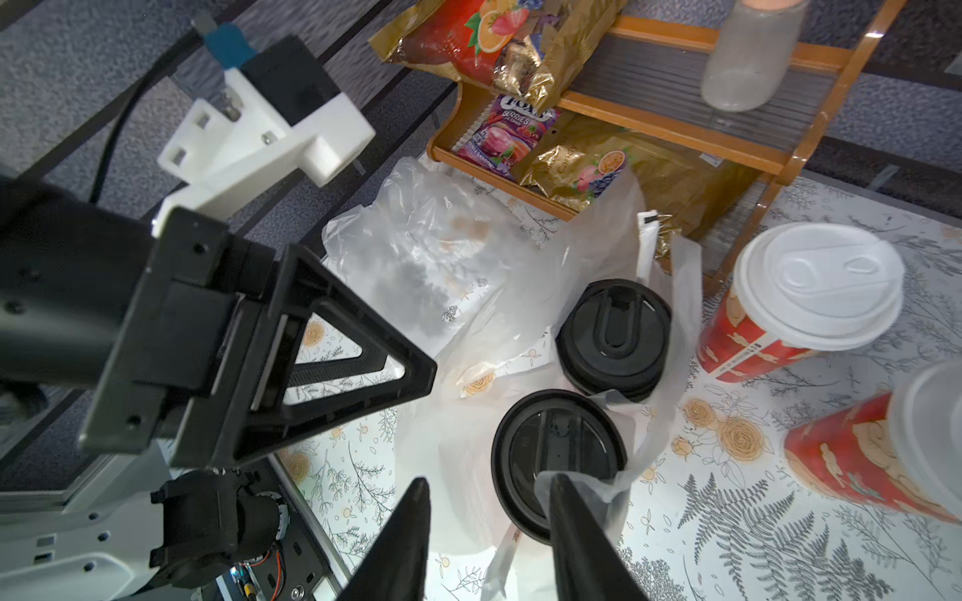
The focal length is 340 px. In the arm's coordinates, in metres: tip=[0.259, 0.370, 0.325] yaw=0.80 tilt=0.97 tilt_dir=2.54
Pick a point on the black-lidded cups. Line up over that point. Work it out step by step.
Black-lidded cups: at (559, 458)
Where the gripper would land: (555, 495)
Error right in the picture ≈ 0.016 m
Error up in the picture ≈ 0.020 m
Picture right, in the arm's axes = (cos(yaw), sin(yaw)) = (cos(0.80), sin(0.80)) = (0.697, 0.717)
Picture up, in the arm's axes = (-sin(yaw), cos(yaw)) = (-0.717, 0.697)
Move = error right * picture right + error up * picture up = 0.016 * (0.697, 0.717) + 0.020 * (-0.717, 0.697) = (-0.003, 0.025) m
New position = tip + move = (0.259, 0.370) + (-0.003, 0.025) = (0.256, 0.395) m
Distance to move = sqrt((-0.003)^2 + 0.025^2) = 0.025 m
Lined up before moving (within 0.02 m)? 0.025 >= 0.02, so no
